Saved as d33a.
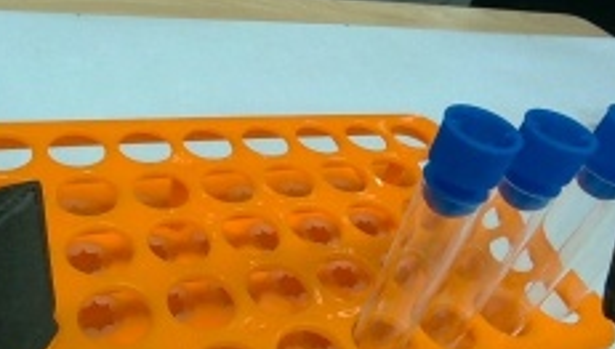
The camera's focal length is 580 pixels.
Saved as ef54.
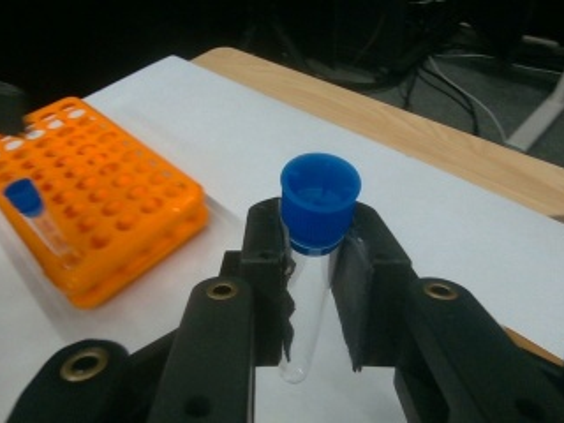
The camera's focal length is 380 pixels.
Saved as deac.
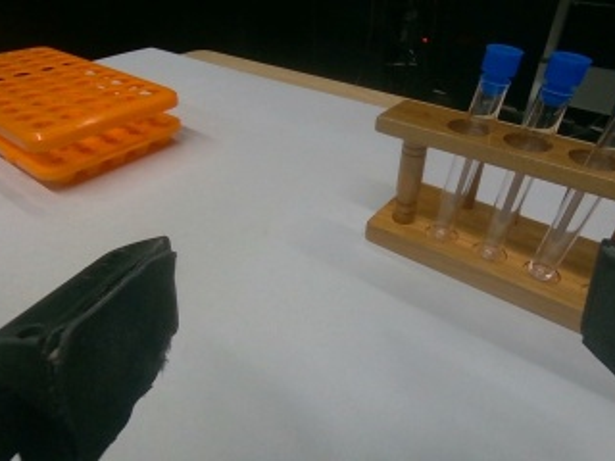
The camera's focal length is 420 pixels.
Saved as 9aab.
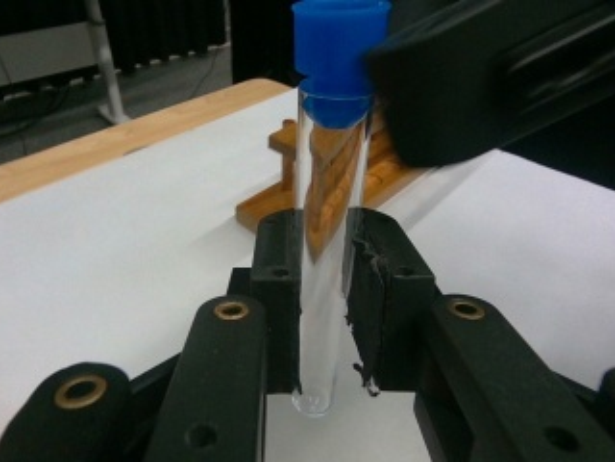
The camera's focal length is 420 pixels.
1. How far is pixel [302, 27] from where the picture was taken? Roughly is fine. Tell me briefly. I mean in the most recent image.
I'd estimate 6 centimetres.
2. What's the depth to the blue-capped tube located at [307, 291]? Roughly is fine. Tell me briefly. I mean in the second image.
Its depth is about 9 centimetres.
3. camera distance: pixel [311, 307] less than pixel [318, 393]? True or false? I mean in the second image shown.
True
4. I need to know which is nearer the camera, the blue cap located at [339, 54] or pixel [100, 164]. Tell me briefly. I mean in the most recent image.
The blue cap located at [339, 54] is closest.
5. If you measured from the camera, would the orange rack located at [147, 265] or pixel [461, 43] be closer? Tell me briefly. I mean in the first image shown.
The closer one is the orange rack located at [147, 265].
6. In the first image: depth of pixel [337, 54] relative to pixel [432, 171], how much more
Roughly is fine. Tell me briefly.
Pixel [337, 54] is farther by 29 centimetres.
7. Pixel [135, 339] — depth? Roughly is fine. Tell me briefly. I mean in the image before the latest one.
Pixel [135, 339] sits about 7 centimetres away.
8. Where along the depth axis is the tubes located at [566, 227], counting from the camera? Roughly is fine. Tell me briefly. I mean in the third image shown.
20 centimetres from the camera.
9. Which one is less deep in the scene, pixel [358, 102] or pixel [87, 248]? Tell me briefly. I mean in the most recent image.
Going with pixel [358, 102].
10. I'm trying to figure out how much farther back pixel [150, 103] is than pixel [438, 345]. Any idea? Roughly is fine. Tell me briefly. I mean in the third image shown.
Roughly 15 centimetres farther from the camera.
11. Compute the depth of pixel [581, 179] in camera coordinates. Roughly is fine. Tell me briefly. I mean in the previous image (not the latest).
Approximately 17 centimetres.
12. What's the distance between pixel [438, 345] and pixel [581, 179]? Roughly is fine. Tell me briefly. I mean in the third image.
roughly 10 centimetres
